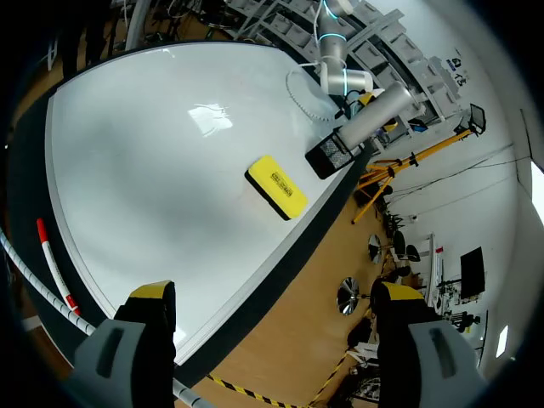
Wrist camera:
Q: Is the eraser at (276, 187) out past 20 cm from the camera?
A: Yes
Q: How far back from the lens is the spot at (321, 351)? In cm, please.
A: 111.2 cm
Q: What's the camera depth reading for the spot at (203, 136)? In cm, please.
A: 26.1 cm
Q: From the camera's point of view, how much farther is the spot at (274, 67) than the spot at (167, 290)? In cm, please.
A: 40.0 cm
